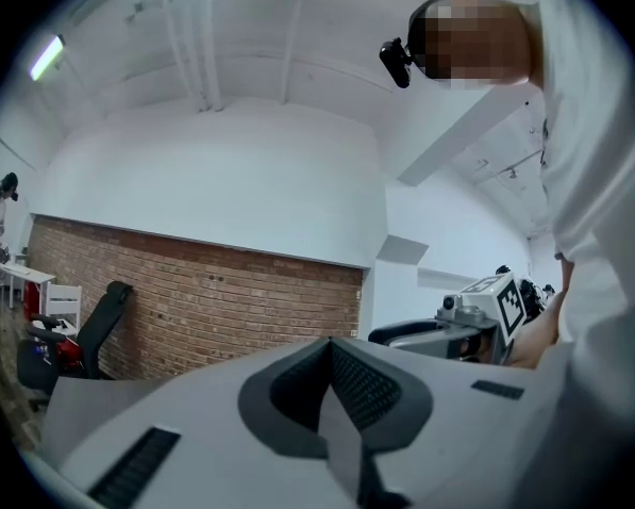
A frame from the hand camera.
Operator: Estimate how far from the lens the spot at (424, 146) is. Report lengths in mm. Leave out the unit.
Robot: 838
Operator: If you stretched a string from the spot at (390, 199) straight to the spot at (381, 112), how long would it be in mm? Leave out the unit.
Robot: 1215
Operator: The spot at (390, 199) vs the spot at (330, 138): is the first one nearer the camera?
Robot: Yes
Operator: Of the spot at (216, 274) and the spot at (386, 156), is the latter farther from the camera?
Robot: Yes
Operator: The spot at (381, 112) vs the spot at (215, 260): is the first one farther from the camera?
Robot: Yes
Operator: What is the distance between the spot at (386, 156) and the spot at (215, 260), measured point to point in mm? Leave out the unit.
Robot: 1697
